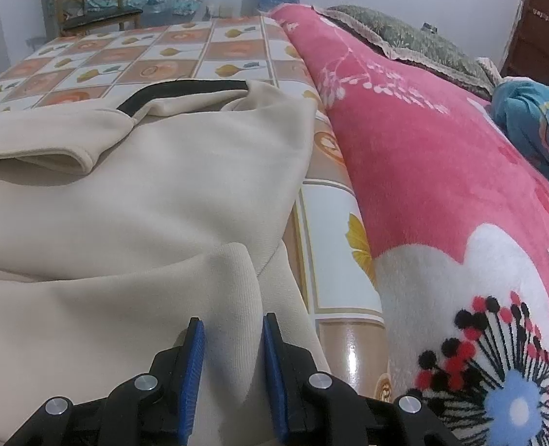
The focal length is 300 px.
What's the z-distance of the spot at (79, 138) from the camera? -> 16.9 cm
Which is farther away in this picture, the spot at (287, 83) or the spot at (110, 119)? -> the spot at (287, 83)
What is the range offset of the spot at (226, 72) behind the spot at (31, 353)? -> 25.5 cm
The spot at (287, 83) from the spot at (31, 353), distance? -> 34.5 cm
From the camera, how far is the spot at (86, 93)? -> 29.2 cm
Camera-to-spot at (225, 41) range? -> 45.0 cm
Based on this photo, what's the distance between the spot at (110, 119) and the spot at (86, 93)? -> 17.5 cm
